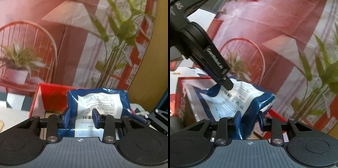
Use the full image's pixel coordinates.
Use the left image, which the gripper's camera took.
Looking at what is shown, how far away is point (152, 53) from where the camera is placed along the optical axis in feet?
1.62

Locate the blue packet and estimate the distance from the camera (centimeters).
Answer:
[99,103], 15.6 centimeters

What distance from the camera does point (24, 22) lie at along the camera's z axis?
304 millimetres

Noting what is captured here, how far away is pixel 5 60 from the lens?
1.212ft

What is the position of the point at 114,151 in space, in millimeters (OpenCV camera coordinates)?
(19, 41, 47)

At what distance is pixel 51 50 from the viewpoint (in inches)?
16.32

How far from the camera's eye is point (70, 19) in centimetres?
35.3

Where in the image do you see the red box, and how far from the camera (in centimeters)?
(51, 98), 30.4 centimeters

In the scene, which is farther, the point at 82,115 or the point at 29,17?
the point at 29,17

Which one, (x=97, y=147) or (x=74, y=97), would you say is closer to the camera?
(x=97, y=147)

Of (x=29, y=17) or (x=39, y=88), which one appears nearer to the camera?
(x=39, y=88)

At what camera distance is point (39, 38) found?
369mm

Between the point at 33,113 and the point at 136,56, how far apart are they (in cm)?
60.0

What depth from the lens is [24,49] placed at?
0.37 m

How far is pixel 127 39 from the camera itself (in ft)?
1.48

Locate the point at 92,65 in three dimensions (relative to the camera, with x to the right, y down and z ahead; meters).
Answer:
(0.046, -0.100, 0.505)

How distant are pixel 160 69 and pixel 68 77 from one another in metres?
0.61

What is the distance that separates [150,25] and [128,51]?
259mm

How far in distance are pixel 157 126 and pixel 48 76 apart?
49.6 cm
